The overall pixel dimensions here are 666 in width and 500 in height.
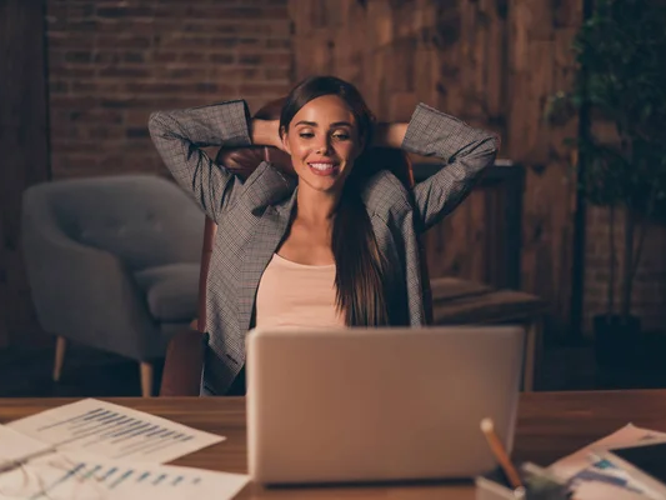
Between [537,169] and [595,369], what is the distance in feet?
3.45

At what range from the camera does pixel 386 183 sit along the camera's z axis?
223 centimetres

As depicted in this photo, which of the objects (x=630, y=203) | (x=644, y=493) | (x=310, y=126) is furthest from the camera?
(x=630, y=203)

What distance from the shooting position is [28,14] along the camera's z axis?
4.63 meters

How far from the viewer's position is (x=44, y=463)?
1333 mm

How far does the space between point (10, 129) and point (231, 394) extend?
3.00 meters

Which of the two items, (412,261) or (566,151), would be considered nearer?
(412,261)

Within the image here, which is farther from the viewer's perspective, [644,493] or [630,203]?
[630,203]

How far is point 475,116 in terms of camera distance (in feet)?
15.9

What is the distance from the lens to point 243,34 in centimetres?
475

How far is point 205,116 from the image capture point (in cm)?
234

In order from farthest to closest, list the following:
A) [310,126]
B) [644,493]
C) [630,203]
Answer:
[630,203]
[310,126]
[644,493]

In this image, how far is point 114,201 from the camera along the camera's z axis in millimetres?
4250

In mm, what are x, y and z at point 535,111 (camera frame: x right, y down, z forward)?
(999, -681, 4836)

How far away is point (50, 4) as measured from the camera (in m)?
4.66

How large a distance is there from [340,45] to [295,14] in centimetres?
26

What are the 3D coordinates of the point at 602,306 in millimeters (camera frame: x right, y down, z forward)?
(1365, 288, 4953)

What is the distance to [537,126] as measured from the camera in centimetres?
484

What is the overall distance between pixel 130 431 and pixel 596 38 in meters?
3.62

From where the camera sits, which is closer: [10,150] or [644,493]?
[644,493]

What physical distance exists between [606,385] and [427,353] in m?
3.23

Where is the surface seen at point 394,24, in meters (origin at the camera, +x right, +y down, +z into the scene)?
(0.30, -1.10, 4.79)

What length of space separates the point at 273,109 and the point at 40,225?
195cm
